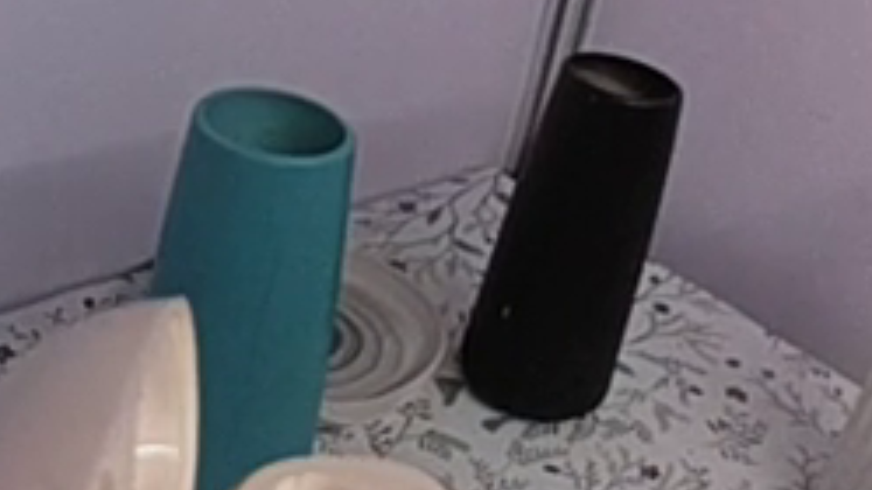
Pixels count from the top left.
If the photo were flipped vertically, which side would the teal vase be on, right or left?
left
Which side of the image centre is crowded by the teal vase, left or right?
left
